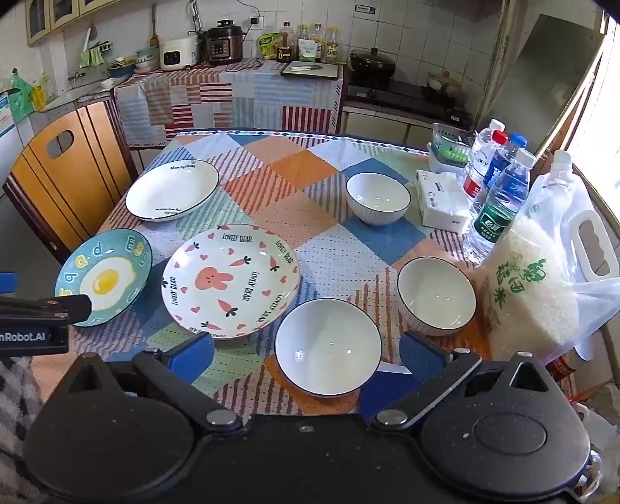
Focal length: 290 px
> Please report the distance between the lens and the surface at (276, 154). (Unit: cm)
66.4 cm
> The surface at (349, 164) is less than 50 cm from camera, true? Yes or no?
no
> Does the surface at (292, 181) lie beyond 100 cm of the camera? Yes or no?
no
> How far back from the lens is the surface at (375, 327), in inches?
12.8 in
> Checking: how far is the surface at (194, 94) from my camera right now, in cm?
127.5 cm
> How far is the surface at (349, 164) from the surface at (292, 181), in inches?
6.2 in
